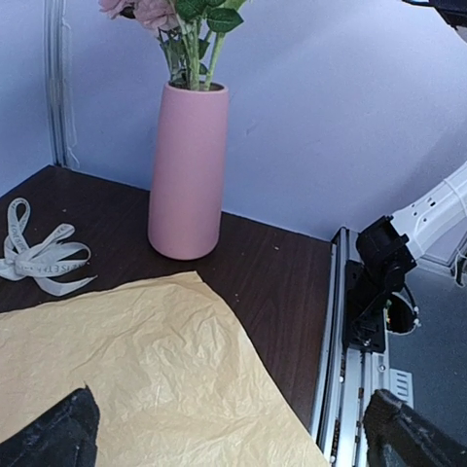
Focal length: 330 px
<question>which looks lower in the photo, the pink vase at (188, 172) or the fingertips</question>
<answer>The fingertips.</answer>
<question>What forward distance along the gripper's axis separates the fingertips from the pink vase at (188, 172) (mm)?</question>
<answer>377 mm.</answer>
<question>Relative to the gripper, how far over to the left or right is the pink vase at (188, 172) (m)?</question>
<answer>0.060 m left.</answer>
